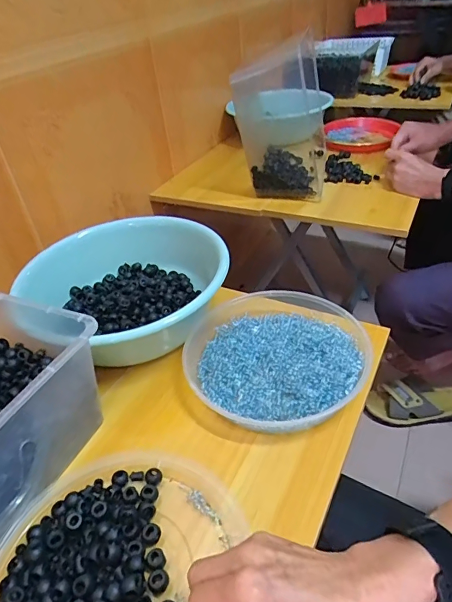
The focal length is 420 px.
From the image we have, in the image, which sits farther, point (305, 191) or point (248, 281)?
point (248, 281)

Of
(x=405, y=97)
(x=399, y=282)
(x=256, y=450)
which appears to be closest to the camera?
(x=256, y=450)

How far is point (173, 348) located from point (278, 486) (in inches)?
8.75

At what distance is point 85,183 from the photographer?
32.86 inches

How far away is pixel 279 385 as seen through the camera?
511 millimetres

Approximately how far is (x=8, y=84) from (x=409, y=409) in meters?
1.02

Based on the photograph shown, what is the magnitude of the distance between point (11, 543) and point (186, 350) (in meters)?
0.27

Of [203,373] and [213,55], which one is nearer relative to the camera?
[203,373]

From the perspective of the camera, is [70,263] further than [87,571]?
Yes

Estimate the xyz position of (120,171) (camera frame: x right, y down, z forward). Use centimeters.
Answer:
(-22.8, -27.9, 91.2)

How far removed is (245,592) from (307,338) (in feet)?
1.14

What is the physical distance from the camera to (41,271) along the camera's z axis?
2.090ft

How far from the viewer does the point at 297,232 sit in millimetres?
1233

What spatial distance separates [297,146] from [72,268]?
0.69m

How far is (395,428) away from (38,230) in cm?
88.5

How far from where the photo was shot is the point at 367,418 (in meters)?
1.02

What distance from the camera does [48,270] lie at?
2.122 ft

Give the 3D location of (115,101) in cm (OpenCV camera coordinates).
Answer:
(-22.1, -39.8, 84.5)

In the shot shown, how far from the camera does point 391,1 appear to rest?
147.6 centimetres

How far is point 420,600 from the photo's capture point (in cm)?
24.9

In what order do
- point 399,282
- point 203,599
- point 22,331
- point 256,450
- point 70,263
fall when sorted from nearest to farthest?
1. point 203,599
2. point 256,450
3. point 22,331
4. point 70,263
5. point 399,282

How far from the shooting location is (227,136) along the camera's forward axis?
3.816 feet

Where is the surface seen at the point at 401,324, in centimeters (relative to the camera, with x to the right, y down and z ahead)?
(33.8, 4.5, 81.9)
